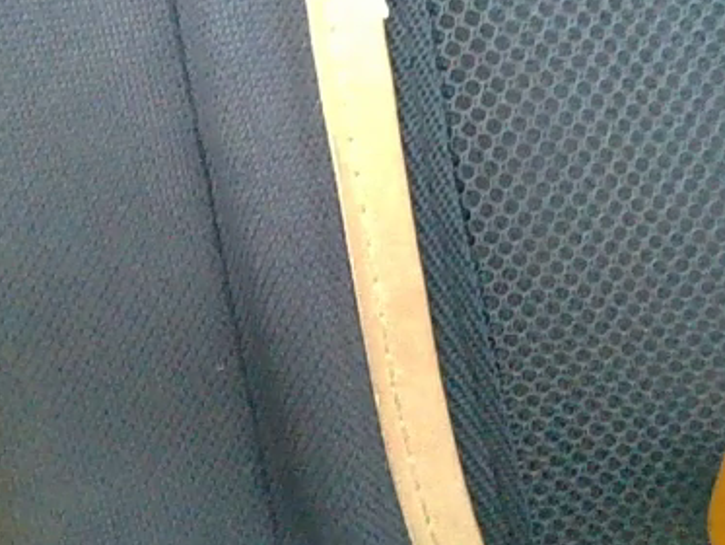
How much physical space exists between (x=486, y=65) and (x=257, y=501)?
0.214 feet

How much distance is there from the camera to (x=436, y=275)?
9.2 centimetres

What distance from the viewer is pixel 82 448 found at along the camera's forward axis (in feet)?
0.322

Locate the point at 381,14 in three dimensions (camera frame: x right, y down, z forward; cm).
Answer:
(0.2, -3.0, 8.7)

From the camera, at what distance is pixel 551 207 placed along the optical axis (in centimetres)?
9.6

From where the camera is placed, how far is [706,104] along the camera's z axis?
0.097m

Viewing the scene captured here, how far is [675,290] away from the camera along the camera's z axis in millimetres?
100

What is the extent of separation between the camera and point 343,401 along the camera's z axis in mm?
94

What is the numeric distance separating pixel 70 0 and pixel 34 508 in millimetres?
63

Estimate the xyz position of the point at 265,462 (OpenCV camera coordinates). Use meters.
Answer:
(-0.013, 0.025, 0.106)

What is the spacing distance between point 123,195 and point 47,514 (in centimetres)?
4.2

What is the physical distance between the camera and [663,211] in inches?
3.86

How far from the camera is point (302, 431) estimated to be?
9.9 cm

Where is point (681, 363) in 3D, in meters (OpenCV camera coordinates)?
(0.041, 0.011, 0.101)

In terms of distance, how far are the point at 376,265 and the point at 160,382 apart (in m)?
0.032

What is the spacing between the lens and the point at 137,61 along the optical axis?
3.50 inches

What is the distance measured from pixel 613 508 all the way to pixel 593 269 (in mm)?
31
